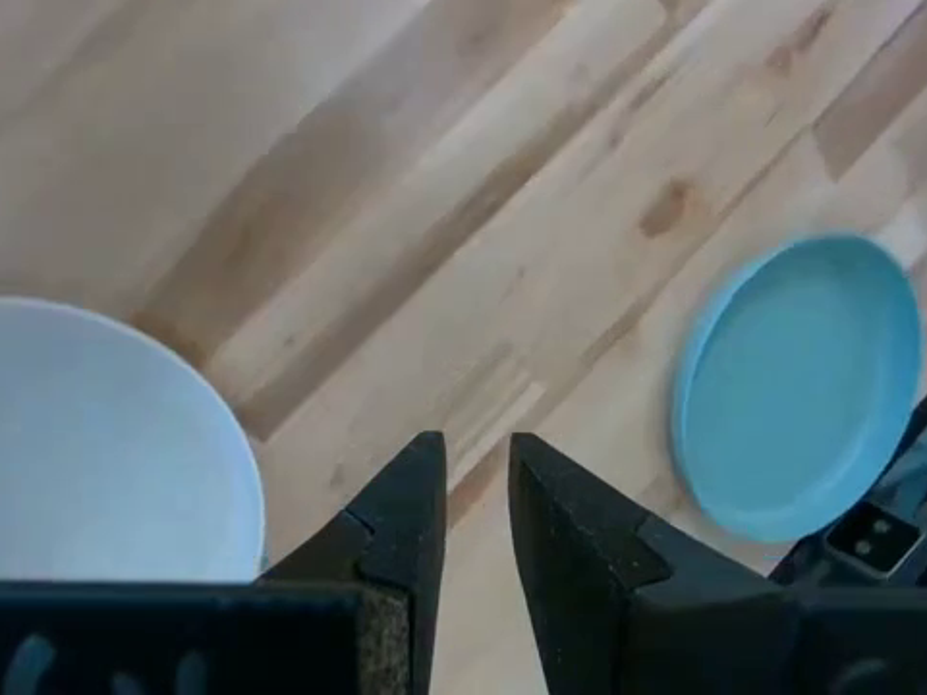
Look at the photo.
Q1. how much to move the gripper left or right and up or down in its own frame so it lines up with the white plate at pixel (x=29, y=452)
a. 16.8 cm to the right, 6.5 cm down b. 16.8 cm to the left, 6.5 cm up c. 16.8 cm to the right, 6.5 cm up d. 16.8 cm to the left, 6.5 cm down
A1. d

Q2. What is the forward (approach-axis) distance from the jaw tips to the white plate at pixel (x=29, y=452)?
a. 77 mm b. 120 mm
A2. b

